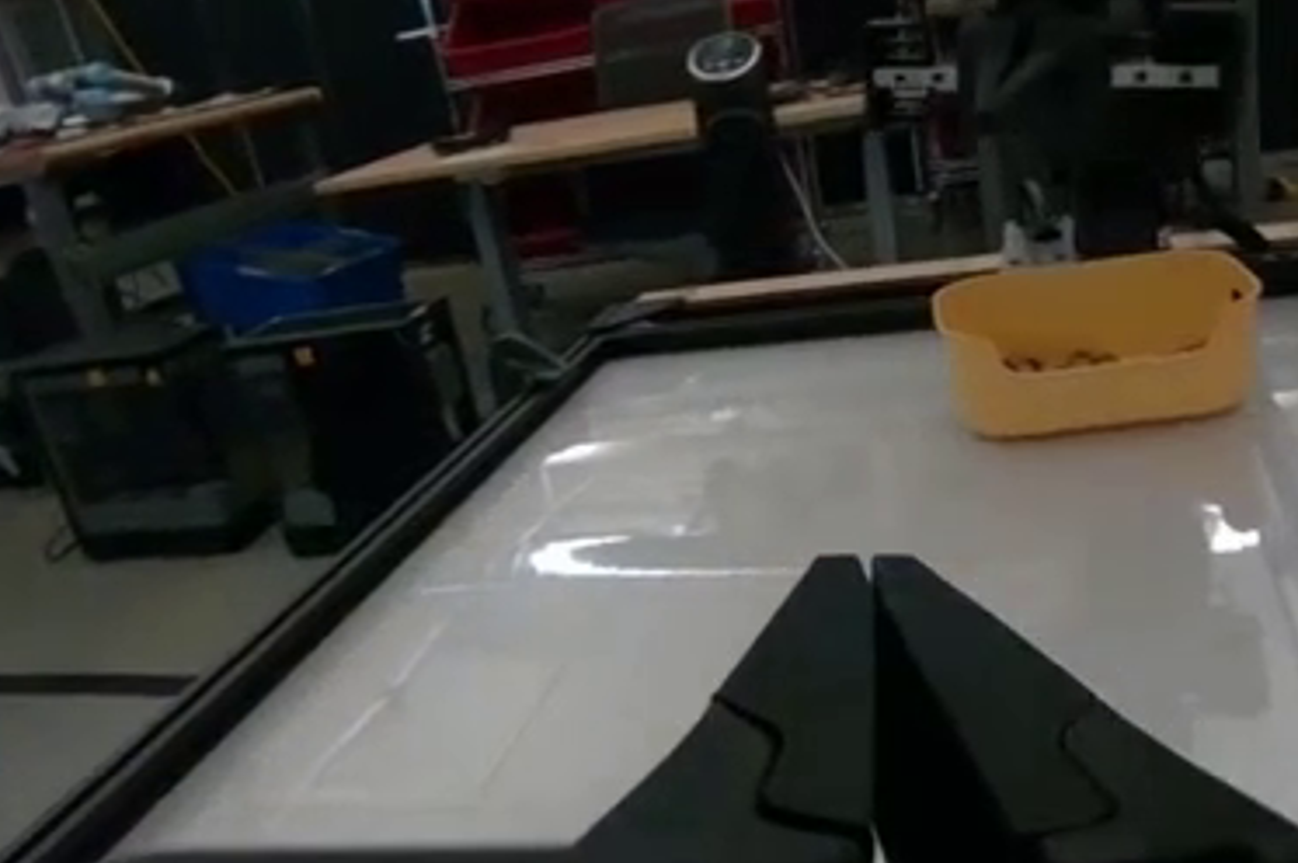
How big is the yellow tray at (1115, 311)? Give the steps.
Physical span ~ 14.5 cm
Opposite edges: (950, 362), (1254, 326)
Apparent span = sqrt((1254 - 950)**2 + (362 - 326)**2) = 306 px
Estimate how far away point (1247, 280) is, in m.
0.556
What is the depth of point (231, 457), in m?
2.826
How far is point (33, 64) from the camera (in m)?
4.589
